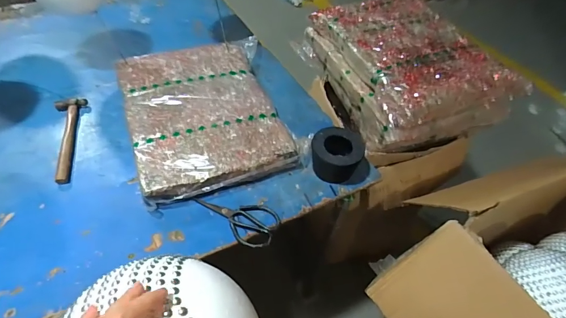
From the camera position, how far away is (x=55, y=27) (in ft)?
4.091

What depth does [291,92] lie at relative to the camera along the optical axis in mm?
1100

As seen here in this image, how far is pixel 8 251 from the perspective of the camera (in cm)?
67.6

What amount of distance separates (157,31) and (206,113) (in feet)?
1.783

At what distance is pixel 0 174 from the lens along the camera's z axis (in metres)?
0.790

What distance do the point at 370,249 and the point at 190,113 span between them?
817mm

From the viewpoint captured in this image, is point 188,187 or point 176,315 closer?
point 176,315

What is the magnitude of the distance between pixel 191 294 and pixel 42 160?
0.717 meters

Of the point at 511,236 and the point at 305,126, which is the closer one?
the point at 305,126

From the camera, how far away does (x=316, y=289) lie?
54.39 inches

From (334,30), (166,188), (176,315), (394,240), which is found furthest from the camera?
(394,240)

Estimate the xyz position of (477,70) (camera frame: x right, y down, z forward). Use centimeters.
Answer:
(53.0, -24.1, 100.9)

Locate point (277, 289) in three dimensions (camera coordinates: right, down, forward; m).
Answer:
(-0.020, 0.503, 1.378)

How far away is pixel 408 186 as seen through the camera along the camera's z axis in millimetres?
1057

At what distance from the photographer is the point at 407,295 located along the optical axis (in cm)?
80.2

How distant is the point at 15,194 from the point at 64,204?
110 mm

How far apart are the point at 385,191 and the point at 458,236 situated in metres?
0.307

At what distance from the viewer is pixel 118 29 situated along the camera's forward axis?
1241 millimetres

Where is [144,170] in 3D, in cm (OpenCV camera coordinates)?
(-29.4, 2.5, 76.8)

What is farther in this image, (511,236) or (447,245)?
(511,236)

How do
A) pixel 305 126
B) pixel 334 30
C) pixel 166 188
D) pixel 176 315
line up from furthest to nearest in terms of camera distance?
pixel 334 30 > pixel 305 126 > pixel 166 188 > pixel 176 315

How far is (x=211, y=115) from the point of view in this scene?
0.888 metres

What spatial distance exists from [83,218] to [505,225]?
1.030 metres
